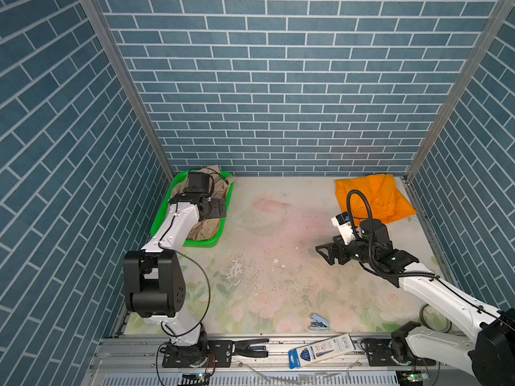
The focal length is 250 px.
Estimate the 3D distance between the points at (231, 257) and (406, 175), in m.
0.962
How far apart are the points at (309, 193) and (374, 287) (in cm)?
49.1
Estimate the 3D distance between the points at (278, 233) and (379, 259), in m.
0.483
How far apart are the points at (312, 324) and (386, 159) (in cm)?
83.0
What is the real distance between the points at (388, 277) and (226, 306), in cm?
54.0
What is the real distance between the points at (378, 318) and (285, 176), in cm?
76.1
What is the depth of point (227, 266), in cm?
94.6
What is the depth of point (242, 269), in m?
0.935
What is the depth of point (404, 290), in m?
0.581
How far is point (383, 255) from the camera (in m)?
0.644
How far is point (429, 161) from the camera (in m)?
1.134
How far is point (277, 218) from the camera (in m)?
1.094
